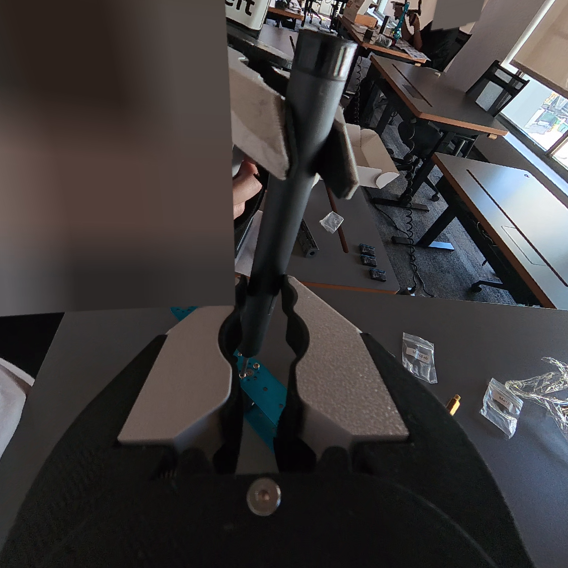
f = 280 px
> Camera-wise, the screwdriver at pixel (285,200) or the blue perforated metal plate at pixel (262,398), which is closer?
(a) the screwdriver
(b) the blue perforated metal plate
a
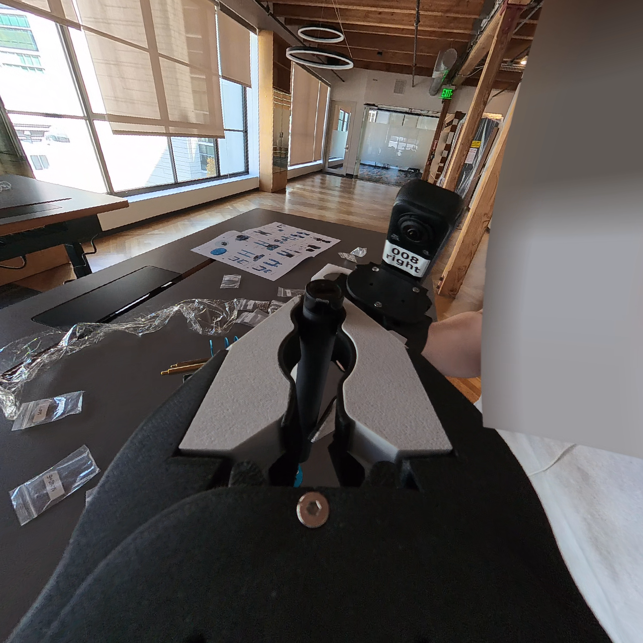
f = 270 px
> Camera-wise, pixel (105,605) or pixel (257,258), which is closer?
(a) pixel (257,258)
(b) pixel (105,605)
b
